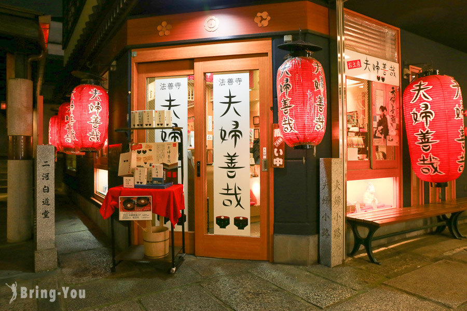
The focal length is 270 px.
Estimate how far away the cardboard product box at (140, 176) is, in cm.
438.3
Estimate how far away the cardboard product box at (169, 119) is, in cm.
467.6
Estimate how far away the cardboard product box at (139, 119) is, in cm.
476.2
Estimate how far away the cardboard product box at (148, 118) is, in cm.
470.3
